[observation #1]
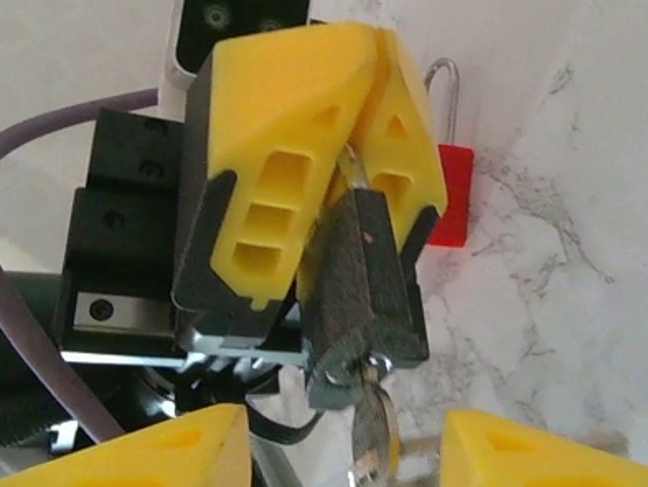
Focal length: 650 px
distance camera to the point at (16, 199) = 26.5 inches
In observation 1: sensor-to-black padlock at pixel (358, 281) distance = 4.2 inches
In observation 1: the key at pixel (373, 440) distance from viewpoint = 4.1 inches
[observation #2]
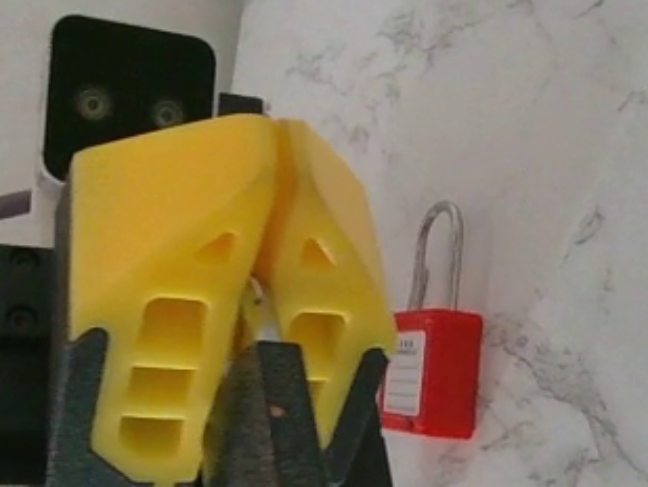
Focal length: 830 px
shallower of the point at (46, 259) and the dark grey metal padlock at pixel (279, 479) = the dark grey metal padlock at pixel (279, 479)
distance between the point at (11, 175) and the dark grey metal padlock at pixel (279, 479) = 25.8 inches
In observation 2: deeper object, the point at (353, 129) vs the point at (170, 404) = the point at (353, 129)
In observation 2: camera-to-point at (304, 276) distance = 4.9 inches
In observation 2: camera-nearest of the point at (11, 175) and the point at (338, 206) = the point at (338, 206)
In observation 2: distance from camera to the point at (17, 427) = 6.4 inches
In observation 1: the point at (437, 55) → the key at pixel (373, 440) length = 10.1 inches
